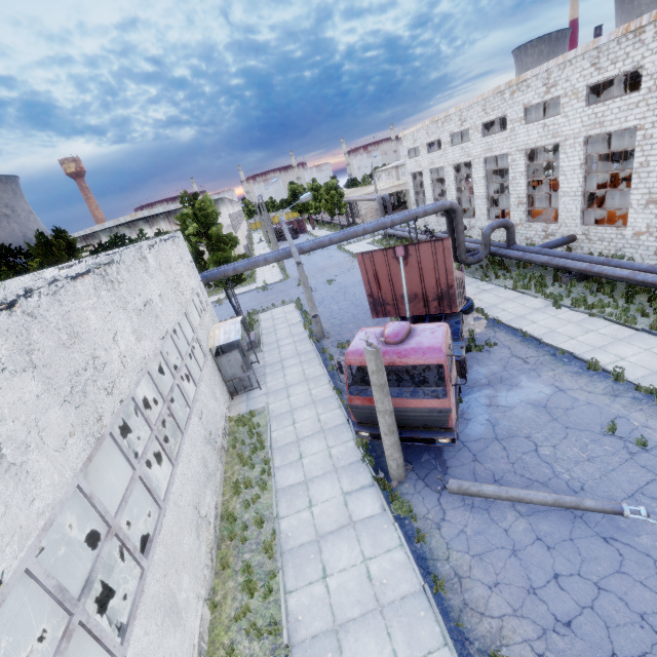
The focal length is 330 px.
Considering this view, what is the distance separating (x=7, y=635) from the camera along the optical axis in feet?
27.4

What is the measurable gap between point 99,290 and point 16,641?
9038mm

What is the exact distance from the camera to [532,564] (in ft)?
22.9

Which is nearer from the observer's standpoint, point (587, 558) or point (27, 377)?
point (27, 377)

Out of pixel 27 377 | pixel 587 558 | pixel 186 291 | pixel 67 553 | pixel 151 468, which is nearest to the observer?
pixel 27 377

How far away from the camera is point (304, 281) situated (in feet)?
62.0

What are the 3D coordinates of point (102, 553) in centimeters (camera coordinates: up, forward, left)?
(-355, 518, 357)

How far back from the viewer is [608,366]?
11.6 metres

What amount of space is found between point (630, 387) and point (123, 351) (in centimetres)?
1488

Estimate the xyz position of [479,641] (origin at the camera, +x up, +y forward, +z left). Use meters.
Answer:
(-5.81, 6.11, -2.82)

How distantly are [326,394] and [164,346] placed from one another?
10613mm

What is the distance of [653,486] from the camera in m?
7.75

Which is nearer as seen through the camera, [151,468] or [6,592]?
[6,592]

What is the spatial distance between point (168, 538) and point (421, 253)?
10.1 m

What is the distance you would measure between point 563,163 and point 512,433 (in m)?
19.6

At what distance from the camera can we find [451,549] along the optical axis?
7629mm

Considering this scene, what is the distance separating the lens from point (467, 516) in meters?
8.20

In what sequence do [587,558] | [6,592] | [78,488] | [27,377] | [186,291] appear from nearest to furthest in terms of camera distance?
[6,592] < [27,377] < [78,488] < [587,558] < [186,291]

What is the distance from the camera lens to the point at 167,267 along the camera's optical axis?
13172 millimetres

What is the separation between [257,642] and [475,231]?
3301 cm

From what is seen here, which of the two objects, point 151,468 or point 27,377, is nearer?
point 27,377

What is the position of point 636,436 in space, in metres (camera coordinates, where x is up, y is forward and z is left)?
(-2.95, 8.94, -8.39)

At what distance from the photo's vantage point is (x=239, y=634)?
7.18 metres
